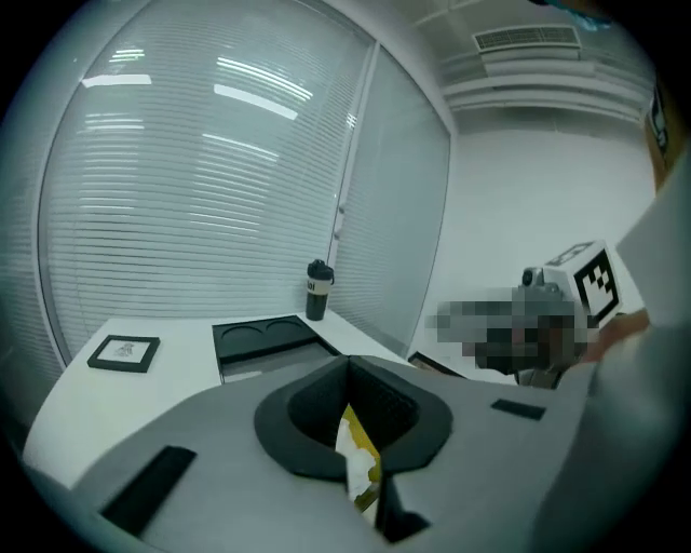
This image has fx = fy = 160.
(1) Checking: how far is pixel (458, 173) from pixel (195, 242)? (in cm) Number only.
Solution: 184.2
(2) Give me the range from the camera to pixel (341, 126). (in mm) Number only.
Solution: 525
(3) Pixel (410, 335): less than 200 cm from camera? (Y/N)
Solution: Y
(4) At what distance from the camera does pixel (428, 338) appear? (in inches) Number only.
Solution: 51.8
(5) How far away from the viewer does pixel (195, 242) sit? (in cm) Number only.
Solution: 34.9
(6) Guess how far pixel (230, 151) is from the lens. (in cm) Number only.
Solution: 33.8
